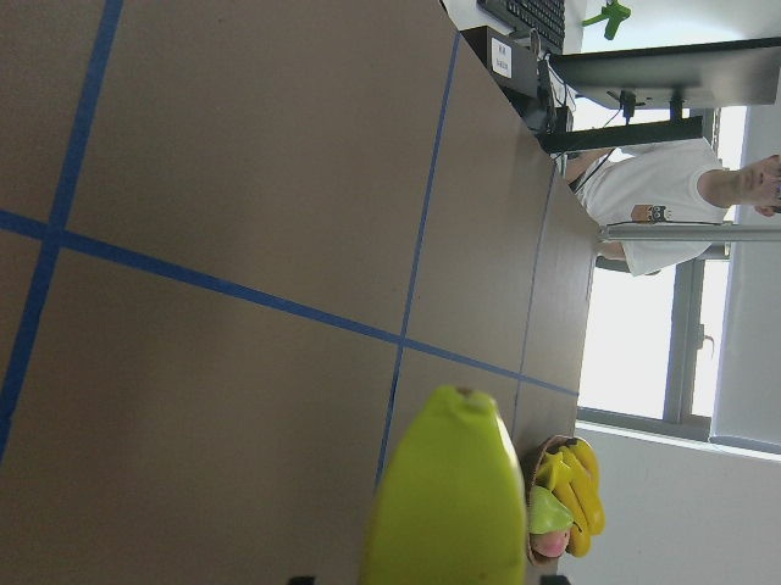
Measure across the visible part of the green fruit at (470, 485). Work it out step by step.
Actual size ≈ 3.1 cm
Edges: (380, 485), (522, 485)
Size in pixels = 522 - 380 = 142 px
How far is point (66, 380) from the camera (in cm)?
33.5
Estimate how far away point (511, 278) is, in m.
0.905
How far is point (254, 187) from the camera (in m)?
0.447
